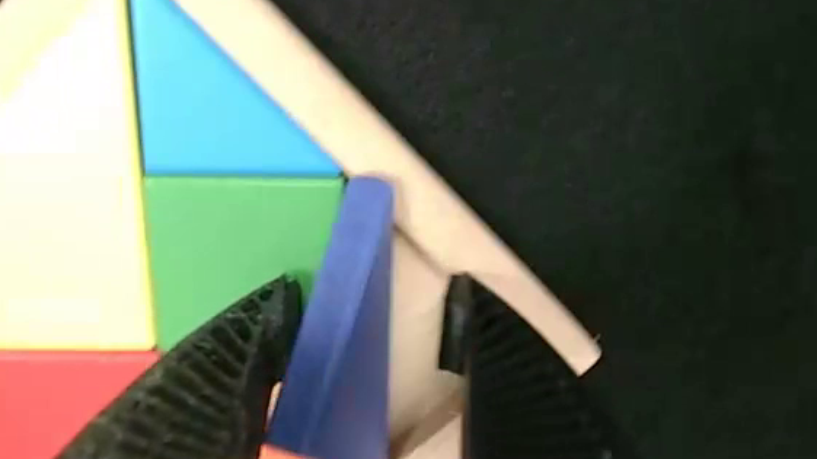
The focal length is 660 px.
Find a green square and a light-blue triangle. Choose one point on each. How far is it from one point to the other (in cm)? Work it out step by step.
Green square: at (225, 233), depth ≈ 12.3 cm
Light-blue triangle: at (207, 121), depth ≈ 11.8 cm
Gap across the image ≈ 2.0 cm
Depth gap = 12.3 - 11.8 = 0.5 cm
Straight-line distance = √(gap across the image² + depth gap²) = √(2.0² + 0.5²) = 2.1 cm
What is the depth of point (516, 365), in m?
0.10
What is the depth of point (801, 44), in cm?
11.9
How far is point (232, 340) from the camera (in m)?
0.11
